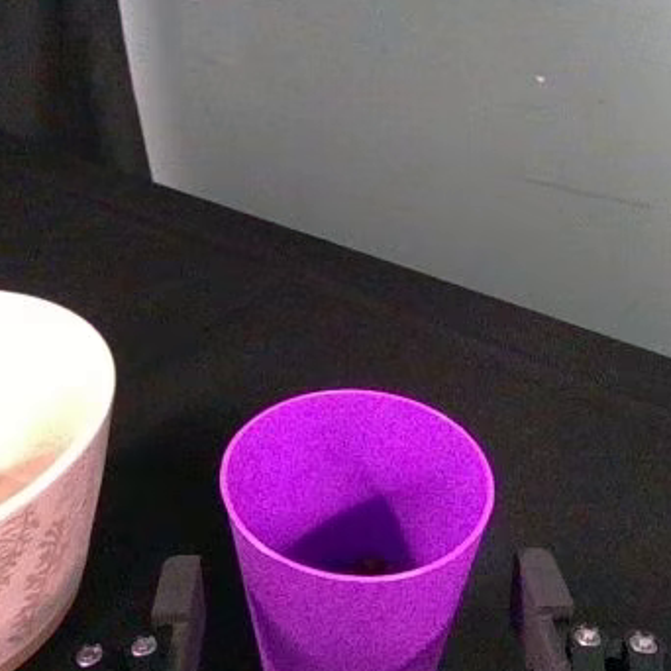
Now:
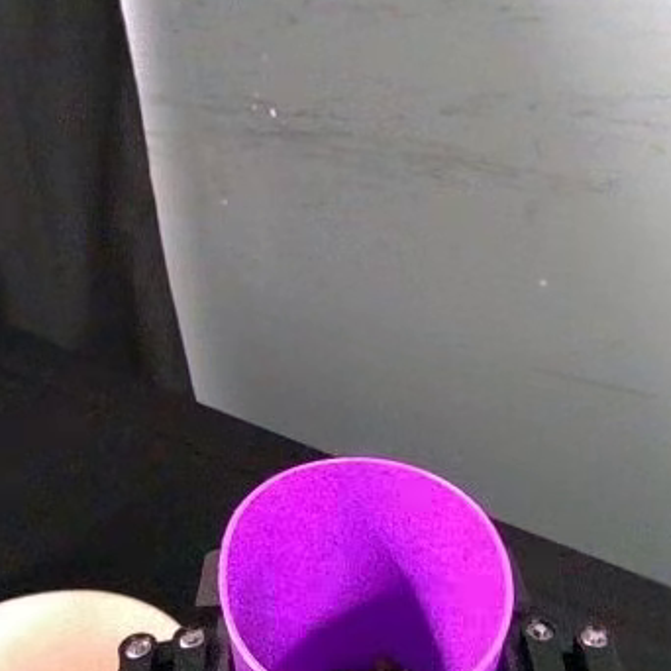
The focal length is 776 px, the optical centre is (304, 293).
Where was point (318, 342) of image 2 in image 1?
[292, 156]
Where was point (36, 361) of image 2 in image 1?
out of view
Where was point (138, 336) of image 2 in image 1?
[97, 144]
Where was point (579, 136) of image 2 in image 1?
out of view
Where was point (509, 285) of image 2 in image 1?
[502, 82]
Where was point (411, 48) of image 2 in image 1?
out of view
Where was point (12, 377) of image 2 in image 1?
out of view
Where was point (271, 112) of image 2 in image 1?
out of view
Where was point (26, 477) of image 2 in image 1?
out of view
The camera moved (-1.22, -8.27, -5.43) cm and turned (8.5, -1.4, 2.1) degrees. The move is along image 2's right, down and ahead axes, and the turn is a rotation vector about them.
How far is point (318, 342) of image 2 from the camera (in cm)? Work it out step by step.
Same point in image 1: (292, 156)
Lens distortion: small
With the camera's turn undone = (292, 156) rotated by (-8.5, 1.4, -2.1) degrees = (308, 273)
Shift in y = 273 - 342 = -69 px
Pixels from centre = 273 - 293 = -20 px
Depth = (focal length * move down - pixels from centre * move ahead) / shift = (776 * (-8.27) - (-20) * (-5.43)) / (-69) = (-6417.52 - 108.6) / (-69) = -6526.12 / (-69) = 94.6 cm
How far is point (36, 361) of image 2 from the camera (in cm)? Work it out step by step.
Same point in image 1: out of view, so can't triangulate
Depth ~ 70.7 cm
